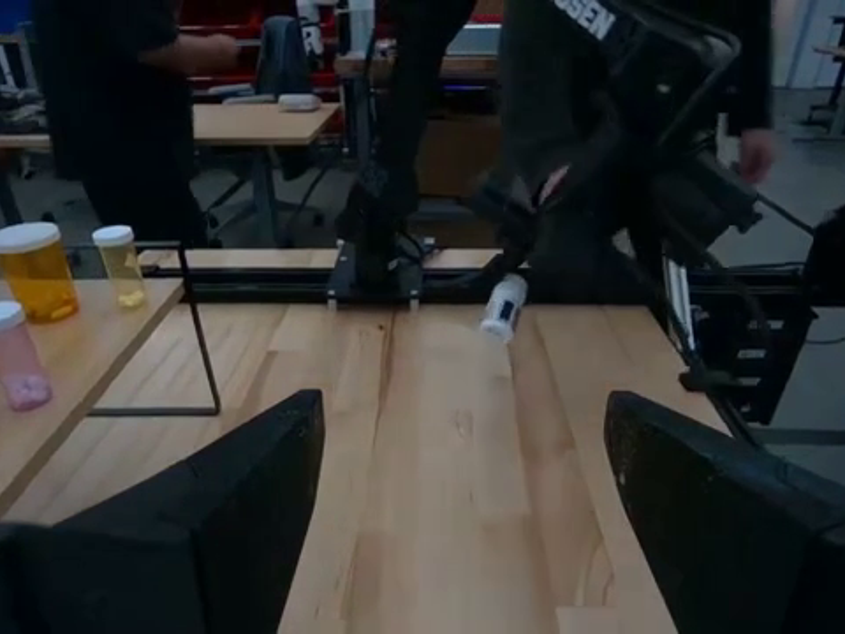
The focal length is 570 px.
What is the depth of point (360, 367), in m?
0.647
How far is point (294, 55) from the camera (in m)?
2.812
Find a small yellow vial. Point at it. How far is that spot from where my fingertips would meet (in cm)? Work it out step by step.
Where the fingertips would meet: pixel (475, 422), depth ≈ 11.0 cm
Small yellow vial: pixel (25, 245), depth ≈ 40.7 cm
Ahead = object depth - fingertip depth = 40.7 - 11.0 = 29.7 cm
Right of the fingertips ≈ -29.6 cm
Down from the fingertips ≈ -7.4 cm
Distance = sqrt(ahead^2 + right^2 + down^2) = sqrt(29.7^2 + (-29.6)^2 + (-7.4)^2) = 42.6 cm
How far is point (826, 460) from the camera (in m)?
1.786
